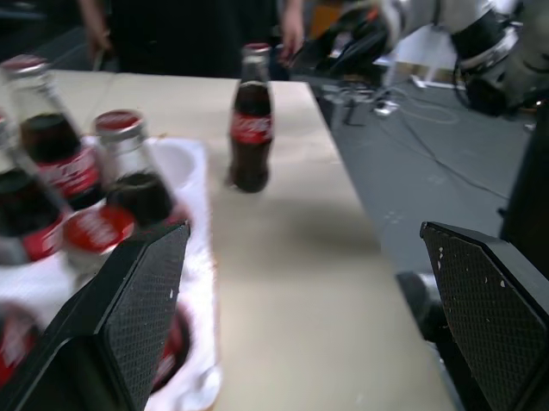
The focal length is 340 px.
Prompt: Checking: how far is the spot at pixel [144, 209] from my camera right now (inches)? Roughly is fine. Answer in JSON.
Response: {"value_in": 9}

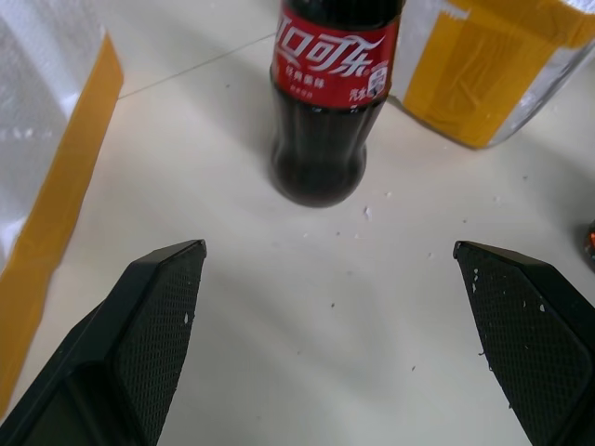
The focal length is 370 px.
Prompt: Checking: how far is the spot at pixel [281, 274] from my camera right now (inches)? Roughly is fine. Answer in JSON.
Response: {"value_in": 7}

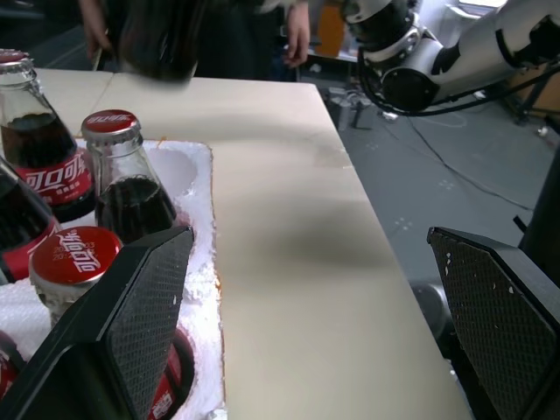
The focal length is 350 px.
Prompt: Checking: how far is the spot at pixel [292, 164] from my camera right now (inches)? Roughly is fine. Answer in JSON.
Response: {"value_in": 19}

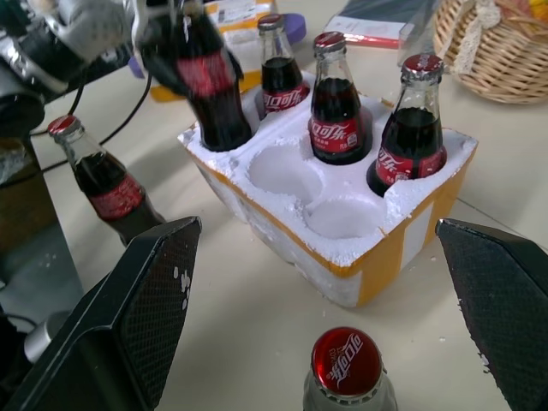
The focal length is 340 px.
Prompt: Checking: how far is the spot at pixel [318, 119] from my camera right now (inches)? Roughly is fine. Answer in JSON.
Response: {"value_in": 13}

